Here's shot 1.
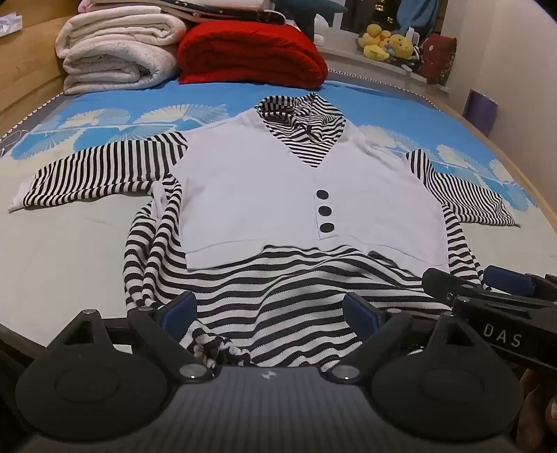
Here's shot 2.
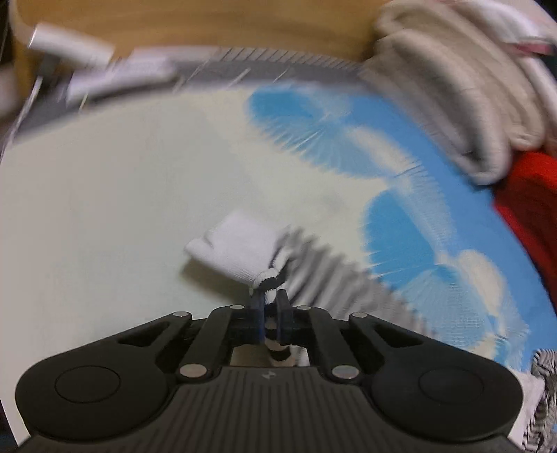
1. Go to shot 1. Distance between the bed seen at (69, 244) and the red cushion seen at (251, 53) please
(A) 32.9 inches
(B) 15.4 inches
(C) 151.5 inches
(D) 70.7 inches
(A) 32.9 inches
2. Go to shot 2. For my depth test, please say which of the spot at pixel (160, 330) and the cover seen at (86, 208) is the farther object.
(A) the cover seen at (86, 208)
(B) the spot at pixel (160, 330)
(A) the cover seen at (86, 208)
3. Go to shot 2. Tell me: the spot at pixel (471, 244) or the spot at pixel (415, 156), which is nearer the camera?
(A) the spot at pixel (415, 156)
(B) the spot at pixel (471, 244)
(B) the spot at pixel (471, 244)
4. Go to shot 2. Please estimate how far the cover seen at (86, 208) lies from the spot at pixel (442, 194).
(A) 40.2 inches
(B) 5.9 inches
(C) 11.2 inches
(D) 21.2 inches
(D) 21.2 inches
